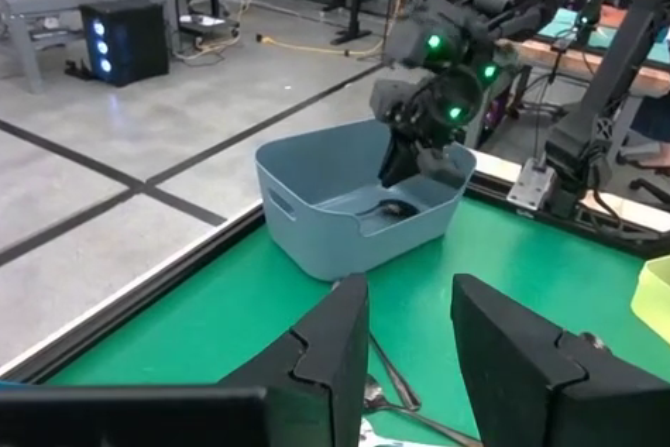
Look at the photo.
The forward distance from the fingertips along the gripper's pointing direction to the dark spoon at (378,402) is 0.239 metres.
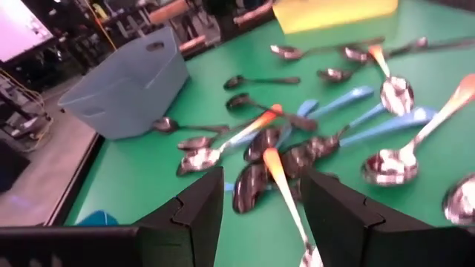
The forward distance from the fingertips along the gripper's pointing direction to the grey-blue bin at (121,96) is 0.317 metres.
